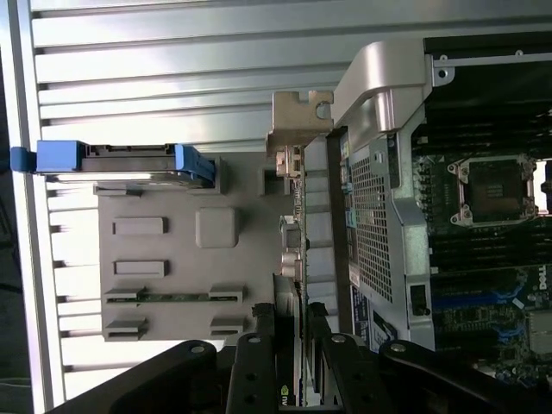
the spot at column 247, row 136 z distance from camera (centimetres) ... 38.4
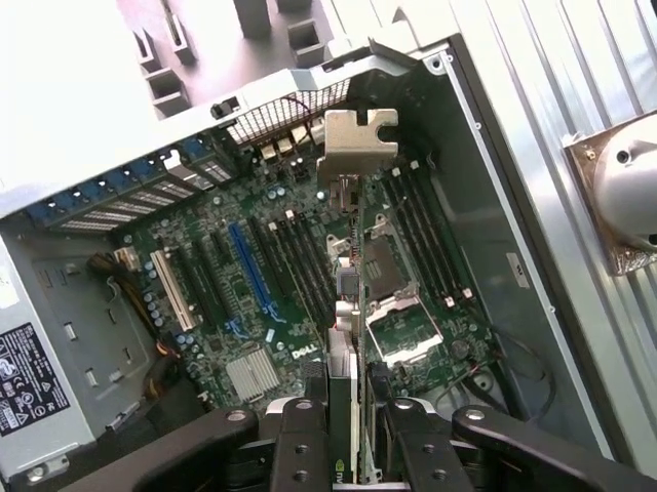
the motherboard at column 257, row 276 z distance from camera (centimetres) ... 41.2
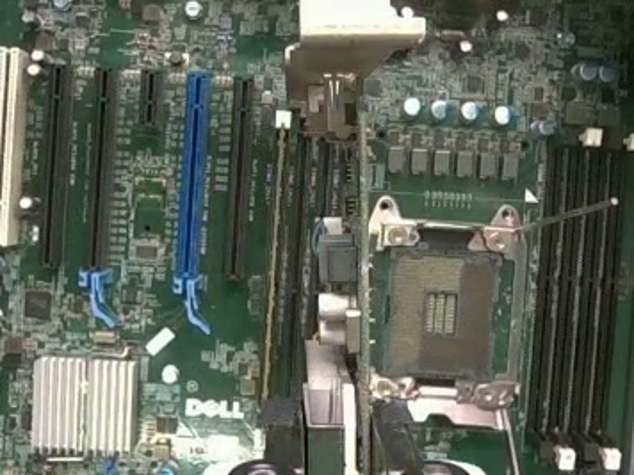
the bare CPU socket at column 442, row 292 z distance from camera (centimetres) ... 32.3
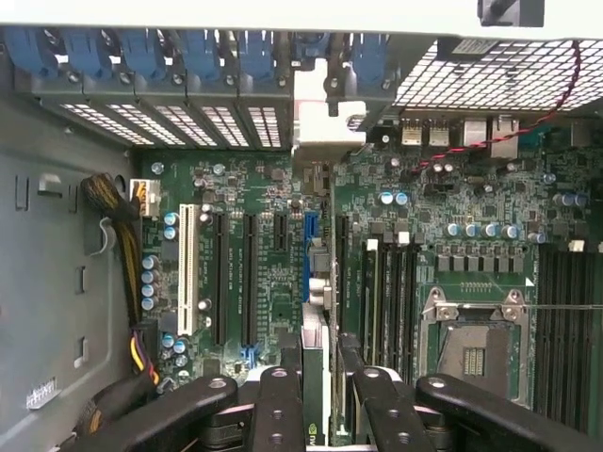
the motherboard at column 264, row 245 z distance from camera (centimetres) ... 25.4
